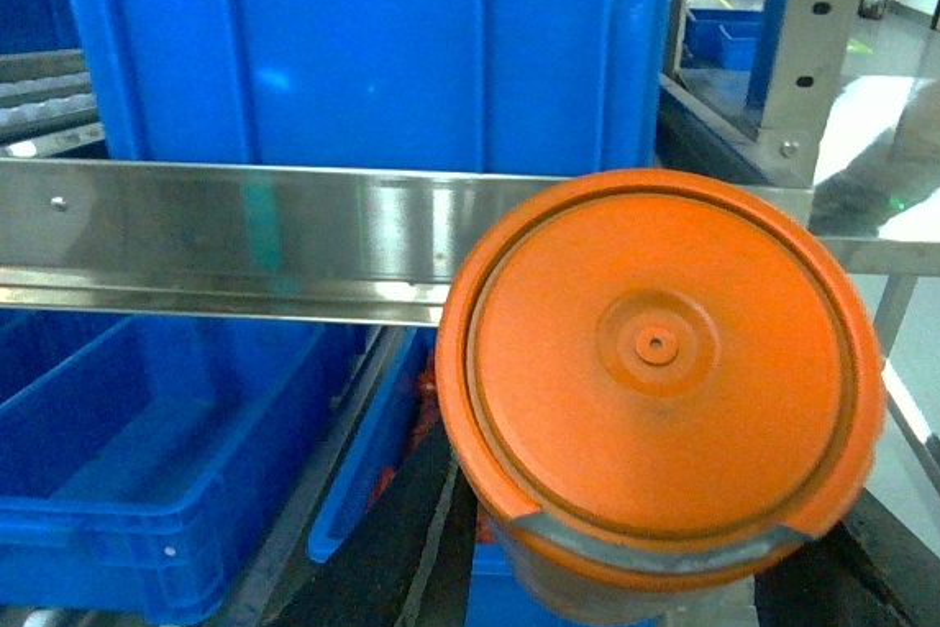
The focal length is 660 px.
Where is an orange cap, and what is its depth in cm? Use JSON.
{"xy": [661, 383], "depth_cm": 6.6}
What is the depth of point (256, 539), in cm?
80.3
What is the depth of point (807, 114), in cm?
47.9
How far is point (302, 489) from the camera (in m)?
0.89
